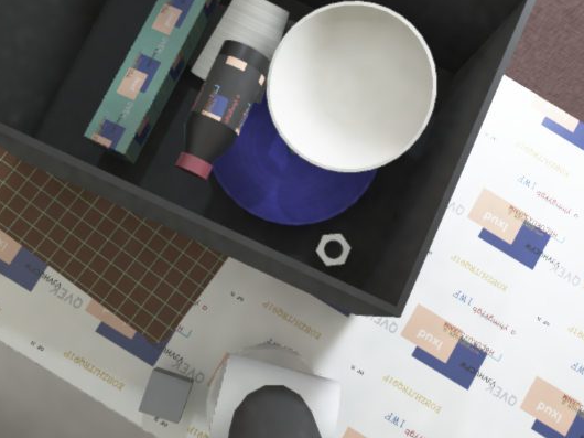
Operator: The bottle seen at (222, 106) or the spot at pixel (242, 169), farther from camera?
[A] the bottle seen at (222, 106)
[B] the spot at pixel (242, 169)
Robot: B
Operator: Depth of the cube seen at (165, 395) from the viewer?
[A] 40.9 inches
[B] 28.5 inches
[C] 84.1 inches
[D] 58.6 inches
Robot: B
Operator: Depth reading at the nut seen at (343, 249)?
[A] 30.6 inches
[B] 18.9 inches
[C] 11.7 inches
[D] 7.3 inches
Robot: A
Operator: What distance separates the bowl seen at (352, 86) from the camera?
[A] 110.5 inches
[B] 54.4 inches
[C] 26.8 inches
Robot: C
